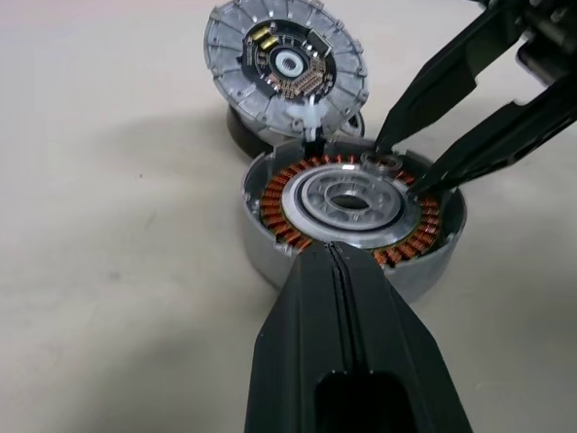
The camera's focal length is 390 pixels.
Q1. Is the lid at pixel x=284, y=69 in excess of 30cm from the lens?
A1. No

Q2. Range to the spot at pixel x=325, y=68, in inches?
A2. 8.2in.

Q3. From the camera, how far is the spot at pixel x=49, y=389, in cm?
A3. Roughly 11.2cm from the viewpoint.

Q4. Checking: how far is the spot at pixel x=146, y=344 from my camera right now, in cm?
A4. Around 12.4cm.

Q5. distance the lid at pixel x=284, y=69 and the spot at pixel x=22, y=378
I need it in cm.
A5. Estimated: 17.1cm.

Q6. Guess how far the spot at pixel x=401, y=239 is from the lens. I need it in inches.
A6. It's 5.6in away.

